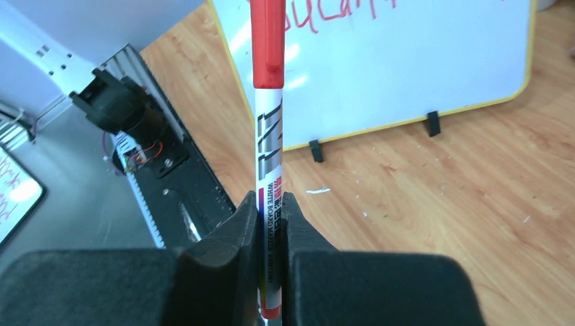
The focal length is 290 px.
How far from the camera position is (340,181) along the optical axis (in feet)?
1.346

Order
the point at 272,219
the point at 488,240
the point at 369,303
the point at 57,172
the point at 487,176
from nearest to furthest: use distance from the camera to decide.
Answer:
the point at 369,303
the point at 272,219
the point at 488,240
the point at 487,176
the point at 57,172

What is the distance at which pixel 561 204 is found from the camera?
0.324m

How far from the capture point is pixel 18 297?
0.104ft

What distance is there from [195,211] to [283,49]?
0.402m

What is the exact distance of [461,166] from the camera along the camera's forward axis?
37.1cm

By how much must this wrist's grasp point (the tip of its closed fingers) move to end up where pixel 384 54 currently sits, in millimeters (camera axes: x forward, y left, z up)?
(201, -126, 148)

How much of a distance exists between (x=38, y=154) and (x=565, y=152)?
0.924m

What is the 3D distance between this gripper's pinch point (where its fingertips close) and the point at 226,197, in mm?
324

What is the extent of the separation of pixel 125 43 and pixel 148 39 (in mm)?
54

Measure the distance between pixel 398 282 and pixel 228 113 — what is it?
0.513m

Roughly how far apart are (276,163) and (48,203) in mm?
651

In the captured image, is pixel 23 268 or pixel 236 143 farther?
pixel 236 143

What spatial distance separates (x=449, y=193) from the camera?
36.1 centimetres

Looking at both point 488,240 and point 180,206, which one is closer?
point 488,240

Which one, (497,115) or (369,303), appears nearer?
(369,303)

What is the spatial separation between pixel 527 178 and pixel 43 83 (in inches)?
36.10

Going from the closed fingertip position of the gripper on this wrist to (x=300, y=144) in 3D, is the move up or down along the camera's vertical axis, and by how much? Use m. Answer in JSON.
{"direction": "up", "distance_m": 0.044}

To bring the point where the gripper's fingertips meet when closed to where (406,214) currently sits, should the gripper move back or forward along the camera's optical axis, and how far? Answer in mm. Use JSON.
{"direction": "forward", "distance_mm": 218}

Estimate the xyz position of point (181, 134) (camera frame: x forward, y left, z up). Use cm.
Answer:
(53.2, 18.9, 4.8)

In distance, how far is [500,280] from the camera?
31.2cm

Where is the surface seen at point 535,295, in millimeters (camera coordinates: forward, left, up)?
(298, -259, -138)

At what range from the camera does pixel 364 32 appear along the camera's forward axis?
34.1 centimetres

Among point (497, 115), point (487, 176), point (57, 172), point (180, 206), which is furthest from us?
point (57, 172)

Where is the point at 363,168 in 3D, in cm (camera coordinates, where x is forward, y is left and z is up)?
(40.8, -11.0, -1.0)

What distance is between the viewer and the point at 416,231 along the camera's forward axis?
35.5 centimetres

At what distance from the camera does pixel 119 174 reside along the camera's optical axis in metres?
0.539
